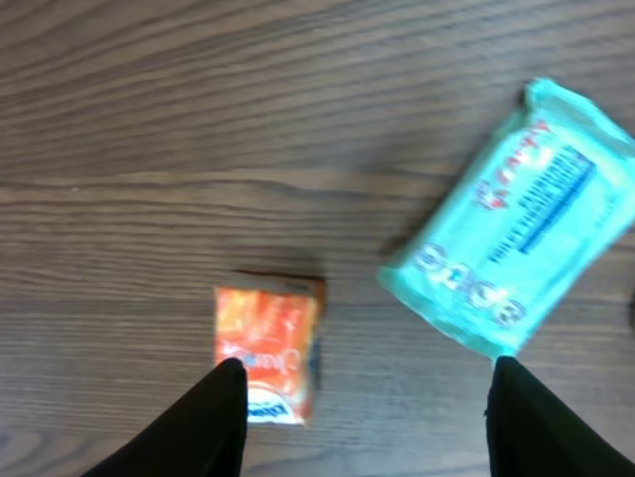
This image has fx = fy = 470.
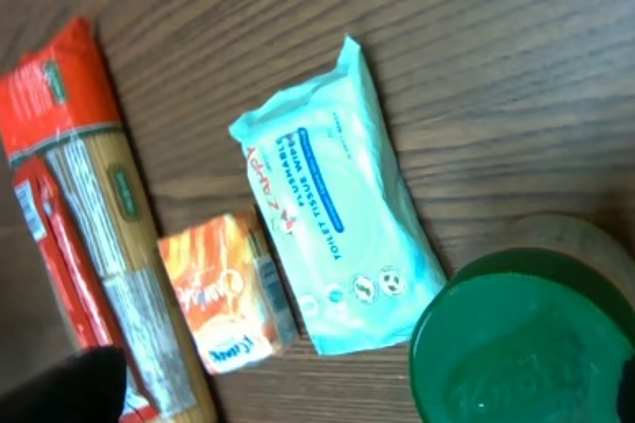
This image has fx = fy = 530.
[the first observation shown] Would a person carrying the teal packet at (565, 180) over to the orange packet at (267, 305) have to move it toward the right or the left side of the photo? left
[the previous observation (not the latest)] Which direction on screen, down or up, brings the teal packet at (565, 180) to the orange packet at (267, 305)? down
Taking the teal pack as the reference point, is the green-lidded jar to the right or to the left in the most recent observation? right
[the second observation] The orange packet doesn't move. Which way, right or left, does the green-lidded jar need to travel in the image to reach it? left
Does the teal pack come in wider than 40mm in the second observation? yes
